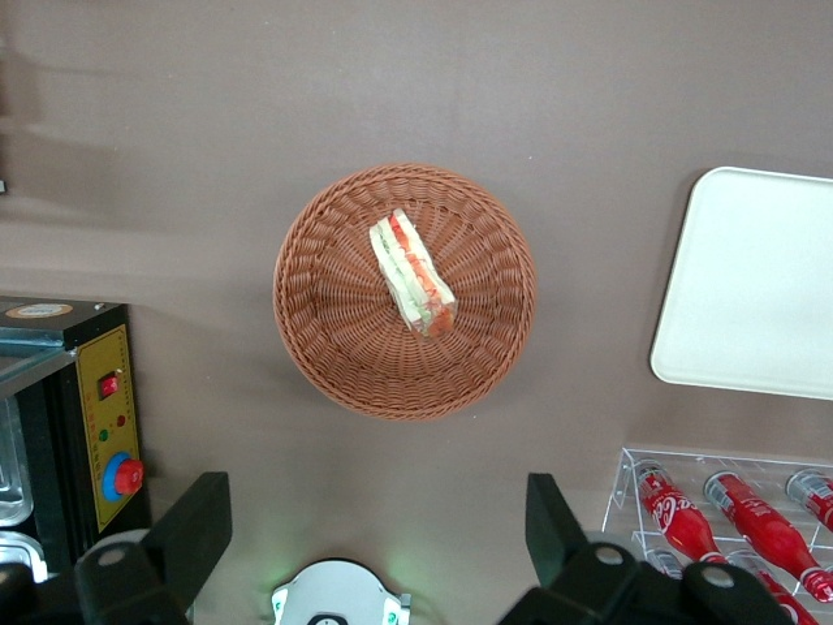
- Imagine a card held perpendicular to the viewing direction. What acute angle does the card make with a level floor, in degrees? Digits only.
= 15
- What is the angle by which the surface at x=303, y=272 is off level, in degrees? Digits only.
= 58
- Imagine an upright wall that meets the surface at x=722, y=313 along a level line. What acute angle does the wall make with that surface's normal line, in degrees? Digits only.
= 0
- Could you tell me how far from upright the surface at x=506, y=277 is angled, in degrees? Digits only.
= 36
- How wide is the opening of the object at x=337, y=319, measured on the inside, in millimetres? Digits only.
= 274
